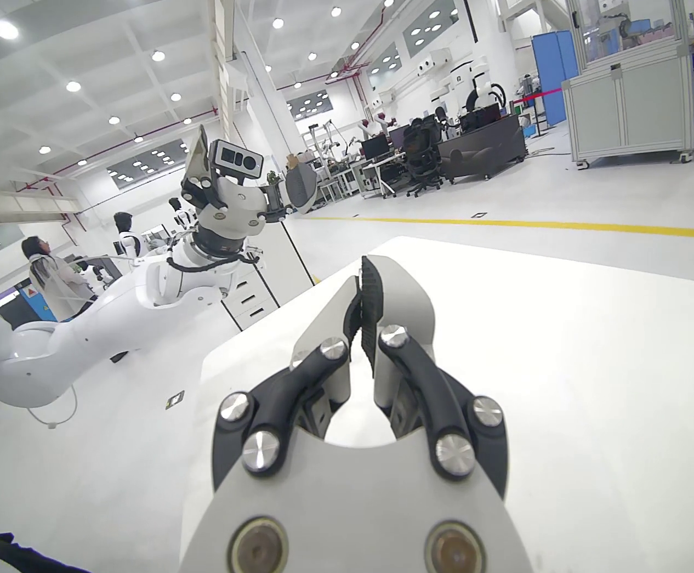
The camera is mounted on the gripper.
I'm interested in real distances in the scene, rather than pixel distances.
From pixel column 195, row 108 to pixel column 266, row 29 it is 2.50 meters.
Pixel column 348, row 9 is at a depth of 4.56 meters.
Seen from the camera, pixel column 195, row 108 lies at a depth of 5.60 meters.
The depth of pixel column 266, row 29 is 4.22 meters.
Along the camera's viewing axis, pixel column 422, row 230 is 2.97 meters out.
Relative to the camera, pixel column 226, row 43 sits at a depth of 3.71 meters.
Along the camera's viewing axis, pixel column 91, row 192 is 5.44 meters out.
